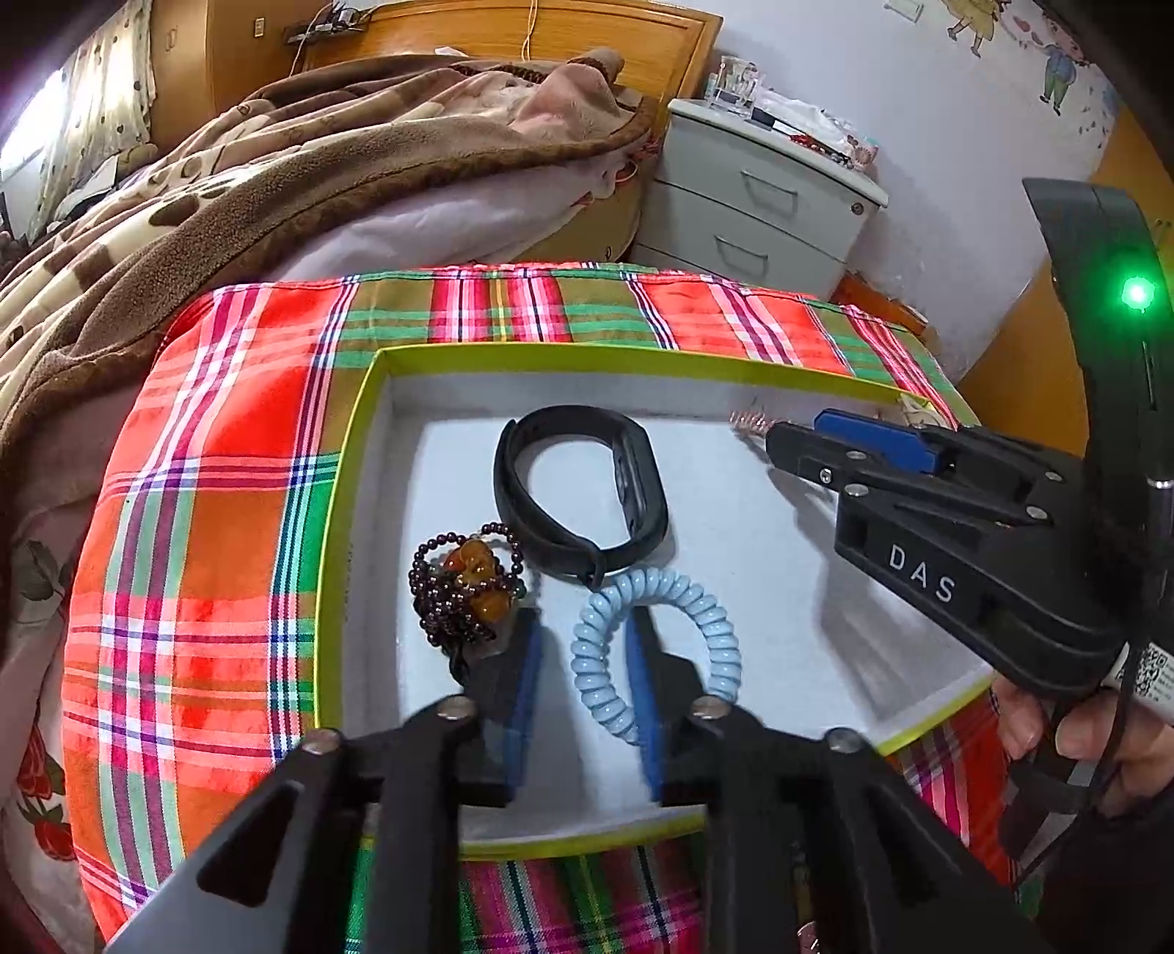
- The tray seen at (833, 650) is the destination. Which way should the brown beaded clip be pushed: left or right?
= right
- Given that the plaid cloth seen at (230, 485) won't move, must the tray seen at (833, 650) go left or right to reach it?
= left
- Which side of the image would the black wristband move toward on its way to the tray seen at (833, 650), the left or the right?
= right
